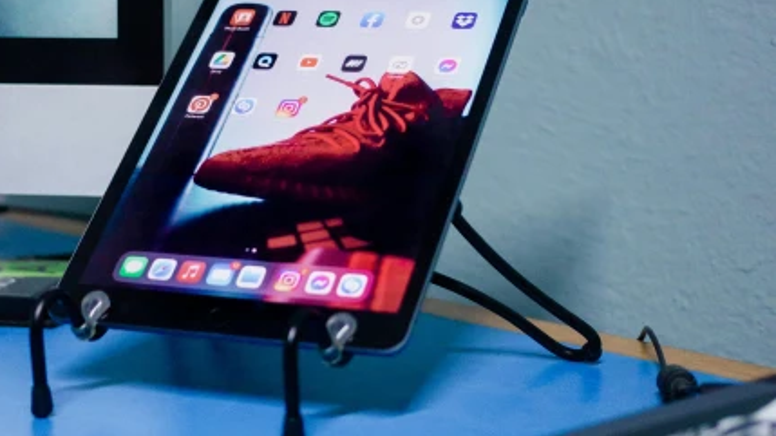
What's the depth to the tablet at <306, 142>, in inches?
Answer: 37.4 in
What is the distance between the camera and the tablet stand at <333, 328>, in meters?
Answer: 0.864 m
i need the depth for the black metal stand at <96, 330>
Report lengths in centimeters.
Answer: 92.0 cm
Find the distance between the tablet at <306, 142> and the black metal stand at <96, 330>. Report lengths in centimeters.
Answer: 14.0 cm
